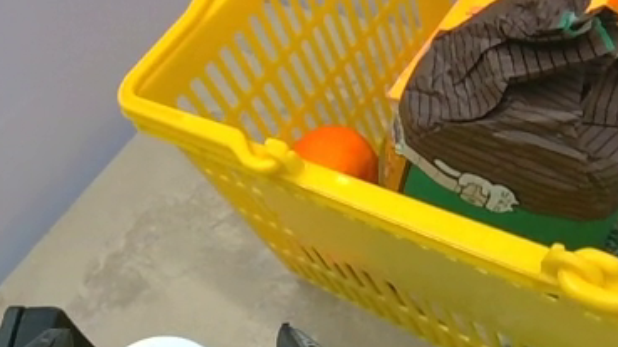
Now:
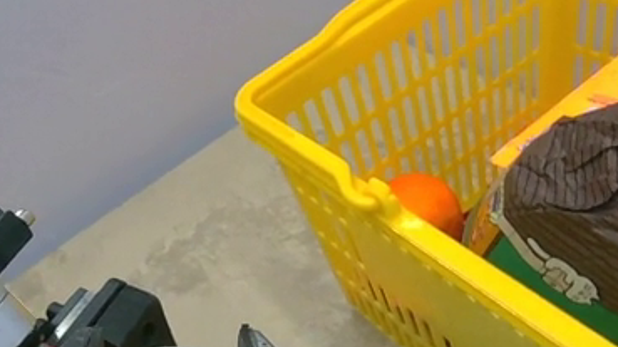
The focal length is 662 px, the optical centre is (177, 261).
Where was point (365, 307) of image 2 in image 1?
[307, 272]
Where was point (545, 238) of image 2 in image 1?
[450, 156]
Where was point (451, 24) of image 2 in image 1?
out of view
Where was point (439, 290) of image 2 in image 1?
[365, 236]
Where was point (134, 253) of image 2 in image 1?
[71, 278]
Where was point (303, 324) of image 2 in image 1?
[253, 305]
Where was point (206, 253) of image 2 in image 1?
[142, 260]
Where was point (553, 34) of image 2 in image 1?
out of view
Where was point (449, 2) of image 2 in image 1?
out of view
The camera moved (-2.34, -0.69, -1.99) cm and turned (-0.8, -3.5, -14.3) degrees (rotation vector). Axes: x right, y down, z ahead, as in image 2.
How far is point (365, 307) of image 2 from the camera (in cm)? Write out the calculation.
Same point in image 1: (307, 272)
Lens distortion: small
Without the rotation = (307, 272) rotated by (0.8, 3.5, 14.3) degrees = (343, 300)
Disparity in x = 343 - 365 = -22 px
Pixels from centre = 343 - 177 = 166 px
Depth = (focal length · move right - pixels from centre · move ahead) / disparity = (662 · (-2.34) - 166 · (-1.99)) / (-22) = (-1549.08 - (-330.34)) / (-22) = -1218.74 / (-22) = 55.4 cm
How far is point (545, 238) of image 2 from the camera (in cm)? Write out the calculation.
Same point in image 1: (450, 156)
Lens distortion: small
Without the rotation = (450, 156) rotated by (0.8, 3.5, 14.3) degrees = (518, 221)
Disparity in x = 518 - 545 = -27 px
Pixels from centre = 518 - 177 = 341 px
Depth = (focal length · move right - pixels from centre · move ahead) / disparity = (662 · (-2.34) - 341 · (-1.99)) / (-27) = (-1549.08 - (-678.59)) / (-27) = -870.49 / (-27) = 32.2 cm
